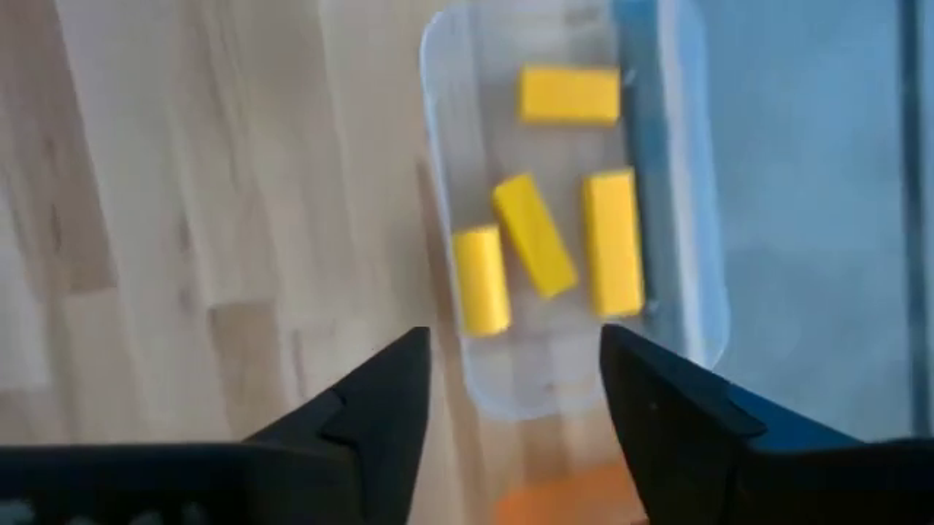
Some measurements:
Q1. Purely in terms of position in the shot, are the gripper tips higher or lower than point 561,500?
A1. In the shot, the gripper tips appear higher than point 561,500.

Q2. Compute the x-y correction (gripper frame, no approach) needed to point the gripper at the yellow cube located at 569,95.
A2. Move the gripper 4.6cm right and 5.1cm up.

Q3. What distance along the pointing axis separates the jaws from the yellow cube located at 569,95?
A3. The yellow cube located at 569,95: 20.7cm.

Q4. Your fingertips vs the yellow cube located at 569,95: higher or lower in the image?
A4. In the image, the fingertips appear lower than the yellow cube located at 569,95.

